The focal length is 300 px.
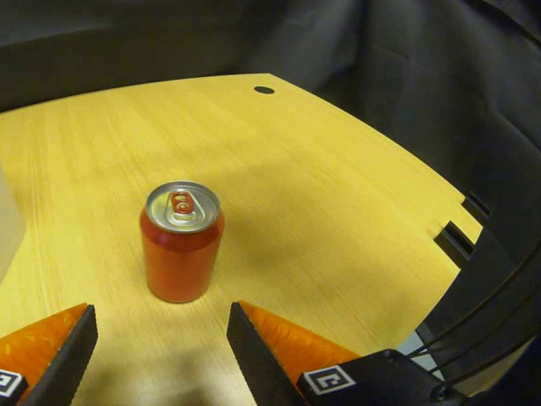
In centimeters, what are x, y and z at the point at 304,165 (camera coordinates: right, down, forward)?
(5.6, -6.6, 46.2)

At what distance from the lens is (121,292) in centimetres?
23.3

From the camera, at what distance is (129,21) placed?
438 mm

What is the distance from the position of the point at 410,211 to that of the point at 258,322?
0.38 metres

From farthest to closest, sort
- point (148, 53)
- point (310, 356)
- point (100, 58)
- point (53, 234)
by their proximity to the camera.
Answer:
point (148, 53)
point (100, 58)
point (53, 234)
point (310, 356)

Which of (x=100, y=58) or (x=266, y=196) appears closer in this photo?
(x=266, y=196)

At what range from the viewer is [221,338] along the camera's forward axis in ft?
0.75

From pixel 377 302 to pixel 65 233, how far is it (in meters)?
0.35

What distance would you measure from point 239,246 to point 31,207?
0.862 feet

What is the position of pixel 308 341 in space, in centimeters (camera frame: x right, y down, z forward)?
(2.2, 6.7, 11.4)

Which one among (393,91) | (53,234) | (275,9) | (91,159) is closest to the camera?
(53,234)

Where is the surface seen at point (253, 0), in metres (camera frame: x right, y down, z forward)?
(0.014, -0.582, 0.582)

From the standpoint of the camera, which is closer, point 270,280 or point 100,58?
point 270,280

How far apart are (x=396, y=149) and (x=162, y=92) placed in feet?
1.82

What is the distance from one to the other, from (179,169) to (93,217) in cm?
14.8

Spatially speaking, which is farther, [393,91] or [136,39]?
[393,91]

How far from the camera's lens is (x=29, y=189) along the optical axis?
0.28 meters

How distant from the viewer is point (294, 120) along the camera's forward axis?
598 mm

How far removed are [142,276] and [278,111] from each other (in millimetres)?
497

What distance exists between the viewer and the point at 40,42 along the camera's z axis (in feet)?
1.11

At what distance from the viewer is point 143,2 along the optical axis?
1.392 feet

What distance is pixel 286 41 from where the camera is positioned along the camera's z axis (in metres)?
0.74

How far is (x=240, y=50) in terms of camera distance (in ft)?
2.22
